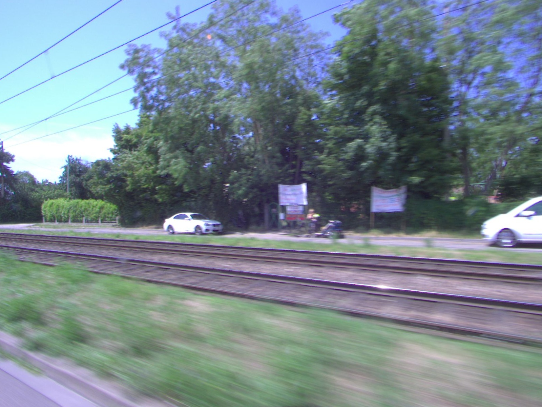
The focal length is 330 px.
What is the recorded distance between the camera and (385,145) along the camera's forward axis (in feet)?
53.0

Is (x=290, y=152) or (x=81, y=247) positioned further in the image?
(x=290, y=152)

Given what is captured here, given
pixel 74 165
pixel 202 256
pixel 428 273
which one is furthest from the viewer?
pixel 74 165

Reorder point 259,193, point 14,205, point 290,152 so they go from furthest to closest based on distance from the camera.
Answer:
point 14,205, point 290,152, point 259,193

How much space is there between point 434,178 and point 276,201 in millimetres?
10635

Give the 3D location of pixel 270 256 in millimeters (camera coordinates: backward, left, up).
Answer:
(-9551, -6, -1473)

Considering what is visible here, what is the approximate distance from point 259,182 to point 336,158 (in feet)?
17.3

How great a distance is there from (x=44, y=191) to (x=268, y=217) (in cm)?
4573

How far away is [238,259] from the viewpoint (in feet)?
33.1

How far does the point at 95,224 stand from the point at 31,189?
27.7 meters

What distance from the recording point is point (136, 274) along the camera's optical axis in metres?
8.43

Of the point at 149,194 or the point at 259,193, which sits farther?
the point at 149,194

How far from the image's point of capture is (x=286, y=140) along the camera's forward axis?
25873 millimetres

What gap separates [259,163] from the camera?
79.8 feet

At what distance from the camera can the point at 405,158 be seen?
16.5 meters

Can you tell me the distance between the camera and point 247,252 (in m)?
11.8

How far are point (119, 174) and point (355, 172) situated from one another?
21075 mm

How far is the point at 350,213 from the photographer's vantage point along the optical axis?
790 inches

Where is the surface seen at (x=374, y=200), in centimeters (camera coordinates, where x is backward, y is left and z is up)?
(-1859, -591, 14)

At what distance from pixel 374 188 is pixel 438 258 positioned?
9907 millimetres

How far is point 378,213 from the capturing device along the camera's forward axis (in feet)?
60.4

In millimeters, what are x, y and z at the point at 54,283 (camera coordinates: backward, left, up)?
(-6043, 3794, -1351)
